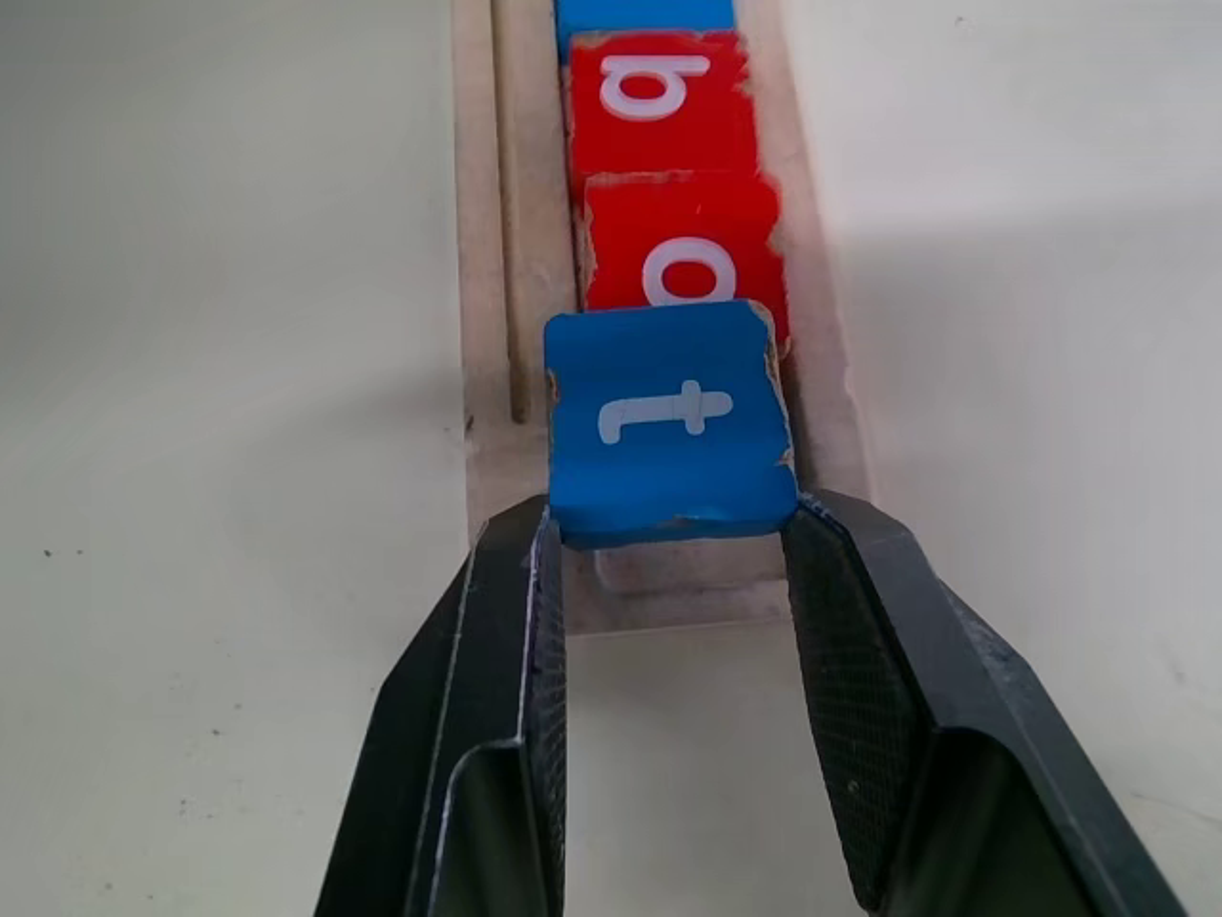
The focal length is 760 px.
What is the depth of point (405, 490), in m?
0.119
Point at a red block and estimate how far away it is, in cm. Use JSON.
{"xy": [673, 239], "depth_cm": 11.7}
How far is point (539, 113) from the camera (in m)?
0.134
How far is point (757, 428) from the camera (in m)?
0.095
